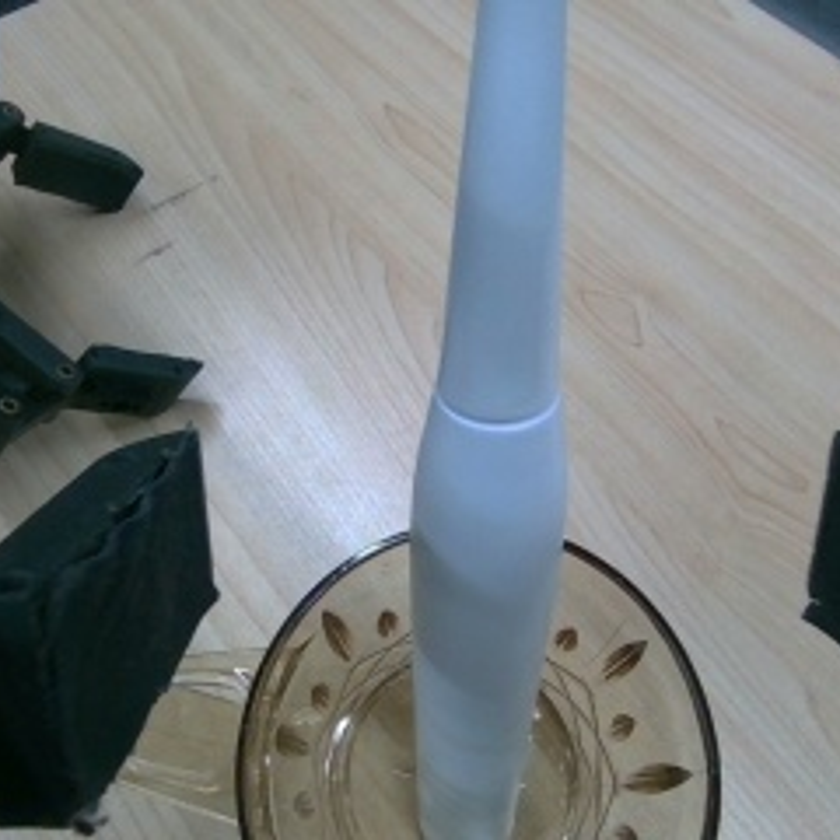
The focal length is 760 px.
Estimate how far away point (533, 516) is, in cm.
10.1
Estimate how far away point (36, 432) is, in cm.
25.6
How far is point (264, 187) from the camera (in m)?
0.308
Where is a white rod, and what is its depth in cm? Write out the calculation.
Location: (491, 460)
Edge pixels: (428, 419), (561, 419)
Span in the image = 561 - 428 = 133 px
Physical span ≈ 1.7 cm
Depth = focal length * physical span / span in the image = 760 * 1.7 / 133 = 9.7 cm
